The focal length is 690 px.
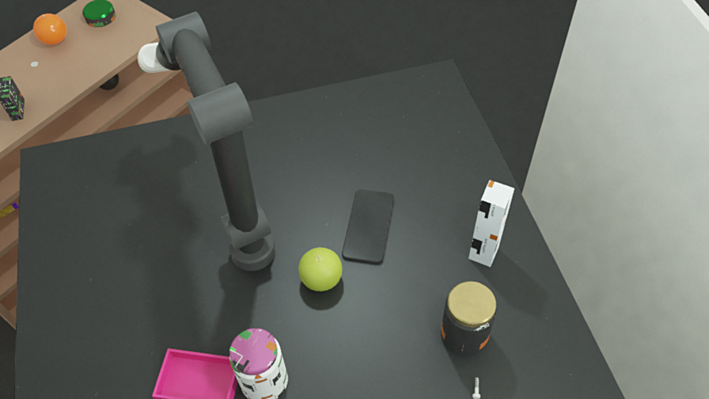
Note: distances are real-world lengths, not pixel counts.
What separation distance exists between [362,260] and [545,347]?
1.152ft

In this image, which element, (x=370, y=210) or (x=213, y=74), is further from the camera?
(x=370, y=210)

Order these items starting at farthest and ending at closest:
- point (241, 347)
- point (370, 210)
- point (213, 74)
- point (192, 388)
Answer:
point (370, 210) → point (192, 388) → point (241, 347) → point (213, 74)

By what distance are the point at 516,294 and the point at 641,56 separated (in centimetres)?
54.3

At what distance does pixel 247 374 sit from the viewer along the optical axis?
3.372 feet

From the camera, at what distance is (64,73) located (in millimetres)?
1842

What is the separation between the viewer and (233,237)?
1182 millimetres

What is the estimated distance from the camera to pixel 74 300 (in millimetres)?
1244

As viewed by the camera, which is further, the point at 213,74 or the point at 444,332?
the point at 444,332

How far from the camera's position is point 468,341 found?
1.110 meters

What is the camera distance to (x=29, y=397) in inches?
44.97

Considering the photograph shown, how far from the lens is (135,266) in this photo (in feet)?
4.207

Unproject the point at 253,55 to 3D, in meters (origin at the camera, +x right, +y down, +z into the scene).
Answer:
(-0.421, -0.600, 2.891)

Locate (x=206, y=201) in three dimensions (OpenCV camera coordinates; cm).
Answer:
(-29.2, 0.4, 136.4)

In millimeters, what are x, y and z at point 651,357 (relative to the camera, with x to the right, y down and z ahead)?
(682, 362, 1589)

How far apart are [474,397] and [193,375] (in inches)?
18.22

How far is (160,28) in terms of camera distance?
3.535 feet

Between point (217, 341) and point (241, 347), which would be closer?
point (241, 347)

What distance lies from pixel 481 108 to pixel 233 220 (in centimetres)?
171.9

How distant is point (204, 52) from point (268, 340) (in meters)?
0.441

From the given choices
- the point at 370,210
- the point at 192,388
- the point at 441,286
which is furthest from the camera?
the point at 370,210

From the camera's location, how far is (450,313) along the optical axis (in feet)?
3.556

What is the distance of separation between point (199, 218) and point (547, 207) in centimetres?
106.6
